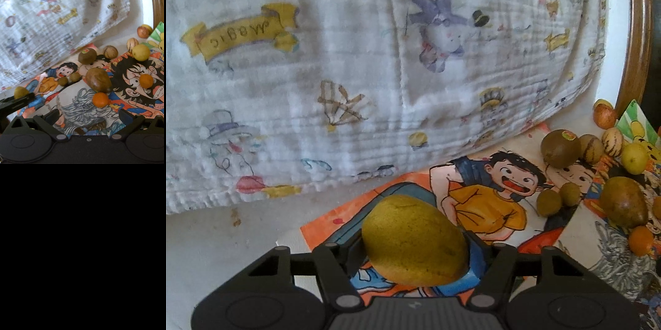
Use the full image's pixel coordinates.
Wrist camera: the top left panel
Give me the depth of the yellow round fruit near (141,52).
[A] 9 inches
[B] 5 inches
[A] 9 inches
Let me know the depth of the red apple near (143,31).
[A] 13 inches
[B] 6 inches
[A] 13 inches
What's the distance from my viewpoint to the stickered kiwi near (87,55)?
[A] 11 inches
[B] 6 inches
[A] 11 inches
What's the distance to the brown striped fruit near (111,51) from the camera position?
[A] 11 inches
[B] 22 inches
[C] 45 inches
[A] 11 inches
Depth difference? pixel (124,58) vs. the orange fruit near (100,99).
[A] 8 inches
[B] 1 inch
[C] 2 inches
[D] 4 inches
[D] 4 inches
